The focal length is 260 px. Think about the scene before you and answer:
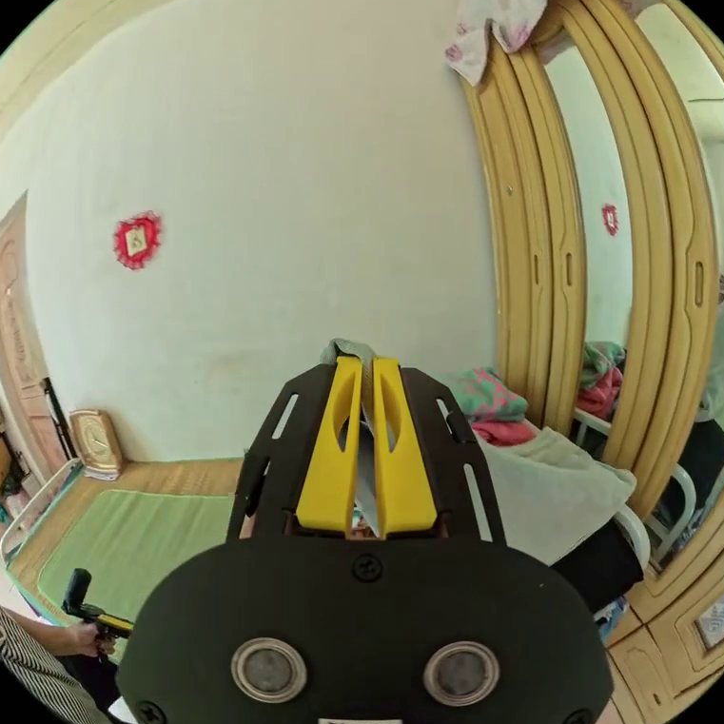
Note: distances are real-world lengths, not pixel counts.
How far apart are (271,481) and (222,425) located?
126.2 cm

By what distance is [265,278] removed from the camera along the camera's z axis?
92.1 cm

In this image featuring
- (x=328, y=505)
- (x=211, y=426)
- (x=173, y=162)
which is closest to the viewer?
(x=328, y=505)

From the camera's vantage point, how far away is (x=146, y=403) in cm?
105.2

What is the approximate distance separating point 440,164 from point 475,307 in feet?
1.883

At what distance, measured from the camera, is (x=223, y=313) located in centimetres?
95.6

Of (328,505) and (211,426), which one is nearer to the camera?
(328,505)

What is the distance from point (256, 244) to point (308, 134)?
0.448 m

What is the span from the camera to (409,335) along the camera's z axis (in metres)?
1.021

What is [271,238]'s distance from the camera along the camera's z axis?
869 millimetres

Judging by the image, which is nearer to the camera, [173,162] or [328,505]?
[328,505]

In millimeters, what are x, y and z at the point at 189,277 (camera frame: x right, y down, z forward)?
(-682, -332, 895)

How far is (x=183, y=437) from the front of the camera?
1.130 metres

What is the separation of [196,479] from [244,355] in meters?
0.687

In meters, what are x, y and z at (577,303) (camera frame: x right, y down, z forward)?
(0.461, -0.126, 0.447)

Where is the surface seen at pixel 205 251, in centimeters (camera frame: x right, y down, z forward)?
(-60.3, -41.9, 86.7)

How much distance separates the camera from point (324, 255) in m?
0.900

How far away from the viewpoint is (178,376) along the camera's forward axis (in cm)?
102.6

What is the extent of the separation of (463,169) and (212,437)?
5.198 ft

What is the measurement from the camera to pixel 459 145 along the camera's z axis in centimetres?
76.5

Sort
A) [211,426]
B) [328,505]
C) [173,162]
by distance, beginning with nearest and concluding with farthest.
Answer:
1. [328,505]
2. [173,162]
3. [211,426]

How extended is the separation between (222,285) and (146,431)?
2.953 ft

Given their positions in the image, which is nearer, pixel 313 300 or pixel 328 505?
pixel 328 505
